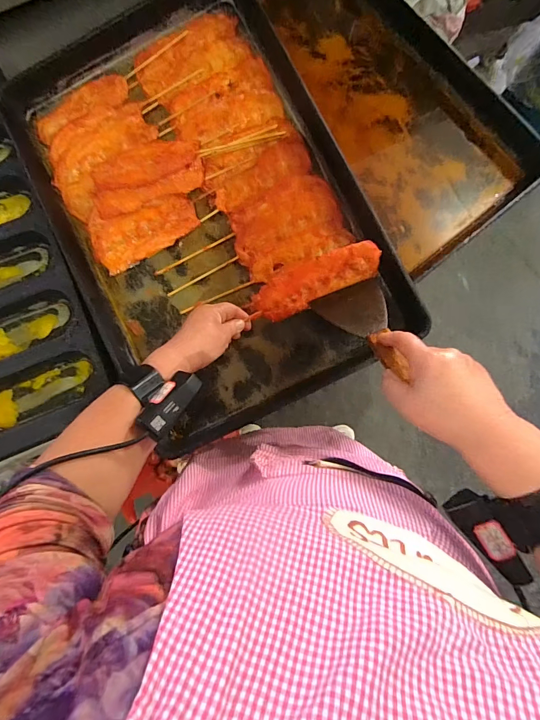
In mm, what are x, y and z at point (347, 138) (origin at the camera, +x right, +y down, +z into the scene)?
(126, -367, 612)

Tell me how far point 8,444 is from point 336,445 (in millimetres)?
476

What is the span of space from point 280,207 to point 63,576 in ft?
1.588

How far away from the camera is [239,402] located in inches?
21.52

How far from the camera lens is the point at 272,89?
537mm

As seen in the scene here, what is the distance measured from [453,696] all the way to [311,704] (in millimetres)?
69

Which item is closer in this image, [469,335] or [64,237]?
[64,237]

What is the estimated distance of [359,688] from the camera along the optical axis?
175 millimetres

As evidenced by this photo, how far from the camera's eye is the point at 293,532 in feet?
0.790

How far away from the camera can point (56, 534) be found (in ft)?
0.878

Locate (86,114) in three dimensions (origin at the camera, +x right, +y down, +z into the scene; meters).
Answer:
(-0.284, -0.383, 0.548)

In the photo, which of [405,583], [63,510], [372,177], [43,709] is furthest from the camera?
[372,177]

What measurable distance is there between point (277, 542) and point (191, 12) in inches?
28.36

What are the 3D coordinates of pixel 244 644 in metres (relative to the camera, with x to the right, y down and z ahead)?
(-0.013, 0.133, 0.185)

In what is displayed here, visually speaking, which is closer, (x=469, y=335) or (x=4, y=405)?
(x=4, y=405)

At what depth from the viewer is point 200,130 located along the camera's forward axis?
0.539 metres

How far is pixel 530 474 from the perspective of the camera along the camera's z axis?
30.1 cm

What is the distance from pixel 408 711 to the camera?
0.577 feet

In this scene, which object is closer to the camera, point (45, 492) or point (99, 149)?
point (45, 492)

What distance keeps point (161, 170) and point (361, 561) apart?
1.718 ft

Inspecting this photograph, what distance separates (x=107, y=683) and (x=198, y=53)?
28.00 inches

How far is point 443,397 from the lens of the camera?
340 millimetres

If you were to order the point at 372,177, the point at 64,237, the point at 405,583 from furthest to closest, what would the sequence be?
the point at 372,177 → the point at 64,237 → the point at 405,583
